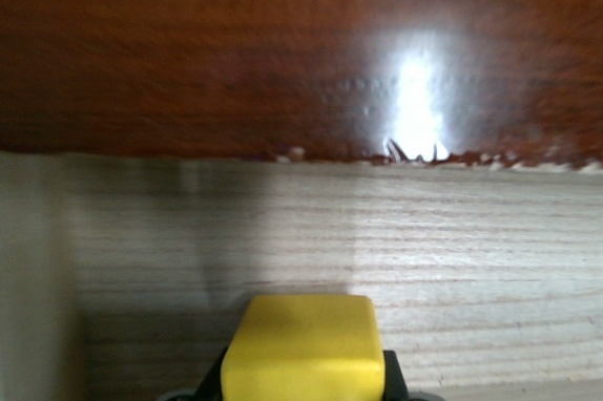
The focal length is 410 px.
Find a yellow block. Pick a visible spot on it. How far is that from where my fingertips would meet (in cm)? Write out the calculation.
Where the fingertips would meet: at (312, 372), depth ~ 16.4 cm
Yellow block: at (303, 376), depth ~ 11.8 cm
Ahead = object depth - fingertip depth = 11.8 - 16.4 = -4.6 cm
Right of the fingertips ~ 0.0 cm
Down from the fingertips ~ -1.6 cm
Distance = sqrt(ahead**2 + right**2 + down**2) = sqrt((-4.6)**2 + 0.0**2 + (-1.6)**2) = 4.9 cm
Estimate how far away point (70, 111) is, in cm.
8.1
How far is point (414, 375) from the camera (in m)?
0.189
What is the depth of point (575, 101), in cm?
9.1
